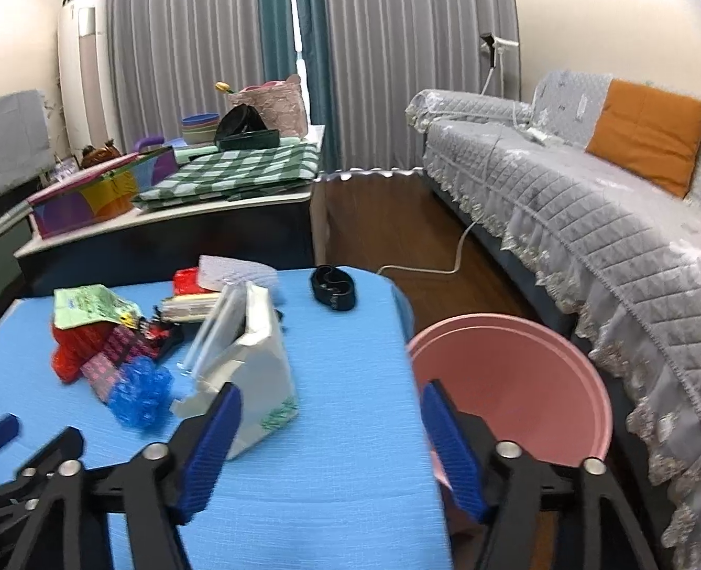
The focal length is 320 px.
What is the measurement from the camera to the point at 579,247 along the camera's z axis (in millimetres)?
529

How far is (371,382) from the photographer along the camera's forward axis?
10.39 inches

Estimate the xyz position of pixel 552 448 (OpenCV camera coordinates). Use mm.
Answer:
(271, 206, 322)

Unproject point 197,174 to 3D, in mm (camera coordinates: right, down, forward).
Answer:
(-255, -192, 480)

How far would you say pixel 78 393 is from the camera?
0.238 m

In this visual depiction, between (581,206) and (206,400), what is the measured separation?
68.6 centimetres

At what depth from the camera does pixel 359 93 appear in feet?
6.146

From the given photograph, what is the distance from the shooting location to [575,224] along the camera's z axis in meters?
0.533

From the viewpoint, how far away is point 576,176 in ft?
1.768

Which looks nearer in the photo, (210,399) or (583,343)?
(210,399)

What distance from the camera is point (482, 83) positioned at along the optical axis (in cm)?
178.5

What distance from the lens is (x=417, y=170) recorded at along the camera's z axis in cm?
216.3

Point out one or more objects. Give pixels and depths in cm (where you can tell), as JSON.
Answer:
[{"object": "grey quilted sofa", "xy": [620, 216]}, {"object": "black strap", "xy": [334, 281], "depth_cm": 37.0}, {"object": "pink bin", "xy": [510, 378], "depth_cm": 39.7}, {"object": "carton", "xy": [258, 378], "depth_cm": 19.2}]

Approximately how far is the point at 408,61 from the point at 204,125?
5.376ft

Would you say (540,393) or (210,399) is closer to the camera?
(210,399)

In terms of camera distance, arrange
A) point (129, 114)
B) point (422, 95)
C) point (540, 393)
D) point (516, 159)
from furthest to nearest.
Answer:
point (129, 114) > point (422, 95) > point (516, 159) > point (540, 393)

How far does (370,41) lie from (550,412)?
7.251 ft

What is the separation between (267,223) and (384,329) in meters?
0.194
